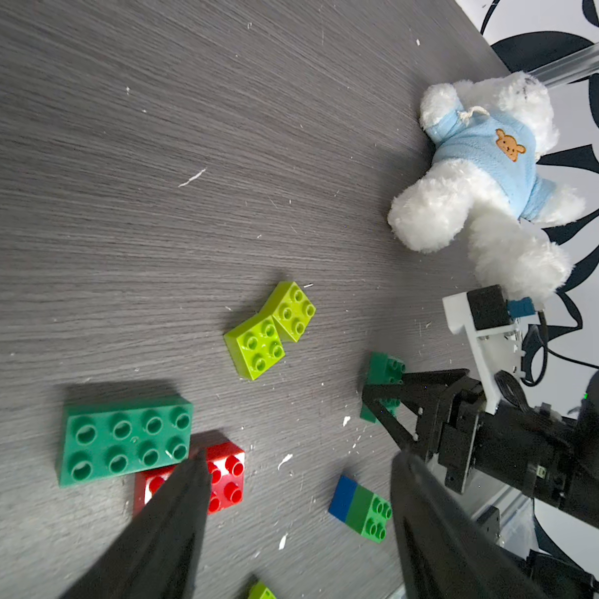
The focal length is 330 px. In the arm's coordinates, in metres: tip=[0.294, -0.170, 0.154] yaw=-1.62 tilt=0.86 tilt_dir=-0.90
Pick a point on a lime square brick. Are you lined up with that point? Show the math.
Lime square brick: at (253, 342)
Where the gripper would land, going straight down: (294, 477)
Error right in the image: about 0.066 m, ignoring height (the point only appears left of the landing spot because of the viewpoint)
Error up in the image: about 0.024 m
Image right, in the arm's axes = (cos(yaw), sin(yaw)) = (cos(-1.62), sin(-1.62)) = (-0.049, -0.999)
Image up, in the arm's axes = (-sin(yaw), cos(yaw)) = (0.999, -0.049)
Move = error right * image right + error up * image up = 0.066 * (-0.049, -0.999) + 0.024 * (0.999, -0.049) = (0.021, -0.067) m
Target = tip + move = (0.294, -0.170) + (0.021, -0.067) = (0.315, -0.237) m
Length of the move = sqrt(0.021^2 + (-0.067)^2) = 0.070 m
Lined up (within 0.02 m)? 0.070 >= 0.02, so no
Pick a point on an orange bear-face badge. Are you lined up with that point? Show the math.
Orange bear-face badge: at (506, 142)
Where the gripper would land, going straight down: (294, 477)
Error right in the image: about 0.355 m
Error up in the image: about 0.219 m
Image right, in the arm's axes = (cos(yaw), sin(yaw)) = (cos(-1.62), sin(-1.62)) = (-0.049, -0.999)
Image up, in the arm's axes = (-sin(yaw), cos(yaw)) = (0.999, -0.049)
Move = error right * image right + error up * image up = 0.355 * (-0.049, -0.999) + 0.219 * (0.999, -0.049) = (0.201, -0.365) m
Target = tip + move = (0.294, -0.170) + (0.201, -0.365) = (0.495, -0.535) m
Length of the move = sqrt(0.201^2 + (-0.365)^2) = 0.417 m
Lined up (within 0.02 m)? 0.417 >= 0.02, so no
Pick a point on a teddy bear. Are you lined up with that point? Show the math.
Teddy bear: at (486, 121)
Where the gripper would land, going straight down: (294, 477)
Error right in the image: about 0.342 m
Error up in the image: about 0.242 m
Image right, in the arm's axes = (cos(yaw), sin(yaw)) = (cos(-1.62), sin(-1.62)) = (-0.049, -0.999)
Image up, in the arm's axes = (-sin(yaw), cos(yaw)) = (0.999, -0.049)
Move = error right * image right + error up * image up = 0.342 * (-0.049, -0.999) + 0.242 * (0.999, -0.049) = (0.225, -0.354) m
Target = tip + move = (0.294, -0.170) + (0.225, -0.354) = (0.519, -0.524) m
Length of the move = sqrt(0.225^2 + (-0.354)^2) = 0.419 m
Lined up (within 0.02 m)? 0.419 >= 0.02, so no
